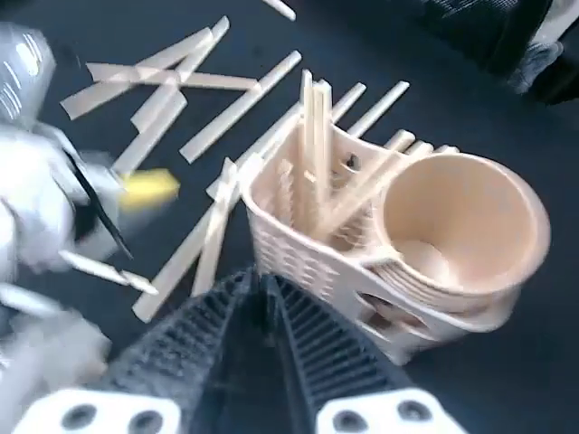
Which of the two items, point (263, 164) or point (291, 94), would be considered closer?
point (263, 164)

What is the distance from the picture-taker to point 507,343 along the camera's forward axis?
13.30 inches

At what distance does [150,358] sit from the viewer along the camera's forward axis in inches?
3.57

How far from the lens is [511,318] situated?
346 millimetres

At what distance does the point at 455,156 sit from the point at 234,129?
268 millimetres

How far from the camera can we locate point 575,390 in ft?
1.055

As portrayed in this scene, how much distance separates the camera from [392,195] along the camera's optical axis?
23.0 centimetres

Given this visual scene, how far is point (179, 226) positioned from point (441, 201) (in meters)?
0.238

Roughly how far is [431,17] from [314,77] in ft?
0.559

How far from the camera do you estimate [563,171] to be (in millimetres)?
408

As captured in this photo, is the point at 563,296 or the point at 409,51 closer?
the point at 563,296

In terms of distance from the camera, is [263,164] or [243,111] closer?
[263,164]

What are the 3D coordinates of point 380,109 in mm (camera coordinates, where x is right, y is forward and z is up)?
(103, 441, 110)

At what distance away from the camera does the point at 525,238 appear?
0.655ft

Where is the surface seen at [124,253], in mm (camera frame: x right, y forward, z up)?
(-146, 376, -38)

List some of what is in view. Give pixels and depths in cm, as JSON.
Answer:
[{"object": "beige perforated plastic basket", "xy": [298, 258], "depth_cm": 24.9}, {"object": "cups", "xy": [461, 217], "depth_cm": 24.8}]

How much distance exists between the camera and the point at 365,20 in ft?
1.638

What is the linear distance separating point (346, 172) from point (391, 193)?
5.6 centimetres
